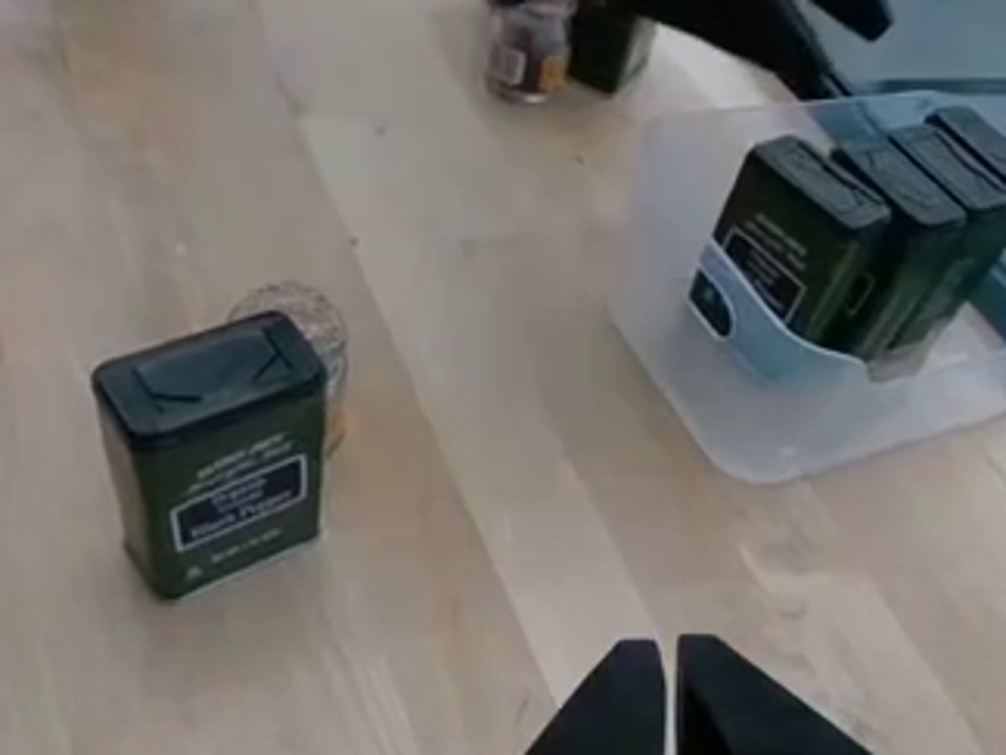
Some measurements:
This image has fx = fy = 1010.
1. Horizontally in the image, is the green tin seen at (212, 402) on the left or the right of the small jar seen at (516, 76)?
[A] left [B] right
A
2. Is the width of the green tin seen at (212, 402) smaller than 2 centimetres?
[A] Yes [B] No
B
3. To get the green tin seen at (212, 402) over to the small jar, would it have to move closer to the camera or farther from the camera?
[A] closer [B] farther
B
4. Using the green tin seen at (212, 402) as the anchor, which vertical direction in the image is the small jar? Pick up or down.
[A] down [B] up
B
